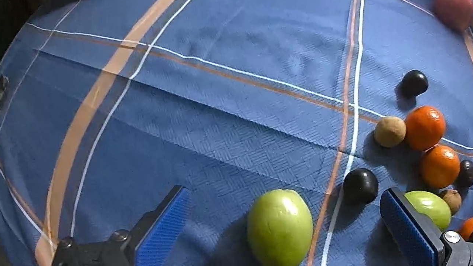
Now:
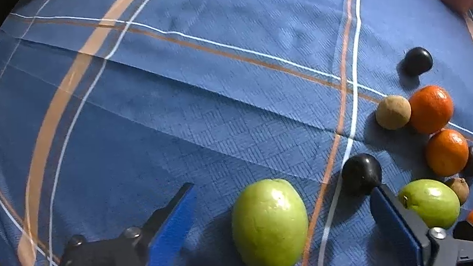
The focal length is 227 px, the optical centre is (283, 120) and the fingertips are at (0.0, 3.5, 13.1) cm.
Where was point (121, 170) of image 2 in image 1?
[146, 180]
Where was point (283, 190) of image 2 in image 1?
[292, 199]
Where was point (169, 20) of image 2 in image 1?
[189, 45]
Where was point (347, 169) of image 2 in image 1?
[347, 182]
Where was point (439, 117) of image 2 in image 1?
[432, 135]
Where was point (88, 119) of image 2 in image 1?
[114, 133]
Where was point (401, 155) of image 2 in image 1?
[396, 170]
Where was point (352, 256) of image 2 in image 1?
[352, 259]
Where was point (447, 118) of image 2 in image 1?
[439, 135]
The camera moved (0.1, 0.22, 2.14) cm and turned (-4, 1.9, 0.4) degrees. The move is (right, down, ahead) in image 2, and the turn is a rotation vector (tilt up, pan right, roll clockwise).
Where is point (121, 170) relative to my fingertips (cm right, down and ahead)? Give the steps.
Same point in image 1: (146, 180)
Lens distortion: too large to triangulate
Depth ≈ 11.4 cm
Right of the camera ≈ -10.3 cm
Down from the camera ≈ 3.2 cm
From the fingertips = (right, down, depth) − fingertips = (-10.3, 3.2, 11.4) − (0.0, 3.5, 13.1) = (-10.3, -0.3, -1.7) cm
Between the fingers? no
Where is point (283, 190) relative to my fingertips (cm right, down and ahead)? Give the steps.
Same point in image 1: (292, 199)
Lens distortion: small
Corrected for the turn = (292, 199) rotated by (4, -1.9, -0.4) degrees = (285, 182)
Parallax in y = 182 − 190 = -8 px, too small to triangulate
Depth ≈ 10.1 cm
Right of the camera = (x − centre x) × depth / focal length = (283 − 283) × 10.1 / 227 = 0.0 cm
Down from the camera = (y − centre y) × depth / focal length = (190 − 120) × 10.1 / 227 = 3.1 cm
From the fingertips = (right, down, depth) − fingertips = (0.0, 3.1, 10.1) − (0.0, 3.5, 13.1) = (0.0, -0.4, -3.0) cm
Between the fingers? maybe
